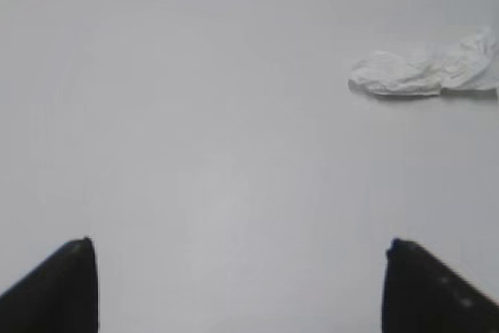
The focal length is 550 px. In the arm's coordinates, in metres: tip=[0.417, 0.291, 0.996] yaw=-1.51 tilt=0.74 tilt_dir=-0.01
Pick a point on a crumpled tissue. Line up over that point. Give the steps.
Crumpled tissue: at (426, 68)
Spot straight below the gripper: (209, 331)
Offset right in the picture: about 0.144 m
Offset up in the picture: about 0.170 m
Picture right, in the arm's axes = (cos(yaw), sin(yaw)) = (cos(-1.51), sin(-1.51)) = (0.061, -0.998)
Picture up, in the arm's axes = (-sin(yaw), cos(yaw)) = (0.998, 0.061)
Move = offset right * picture right + offset up * picture up = 0.144 * (0.061, -0.998) + 0.170 * (0.998, 0.061) = (0.178, -0.133) m
Target = tip + move = (0.417, 0.291) + (0.178, -0.133) = (0.595, 0.158) m
Length of the move = sqrt(0.178^2 + (-0.133)^2) = 0.222 m
Lined up before the move (within 0.02 m)? 0.222 >= 0.02, so no
